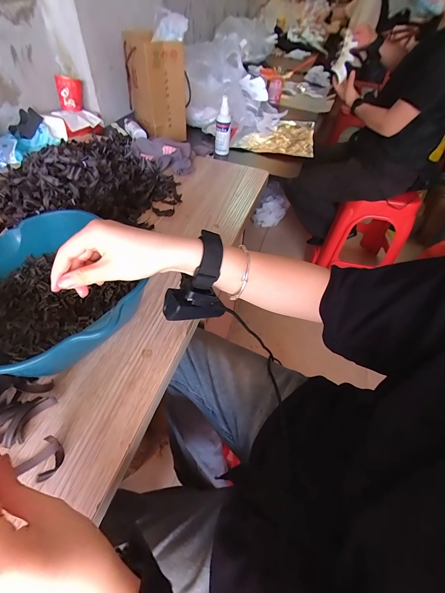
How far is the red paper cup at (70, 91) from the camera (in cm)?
78.3
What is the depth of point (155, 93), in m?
0.702
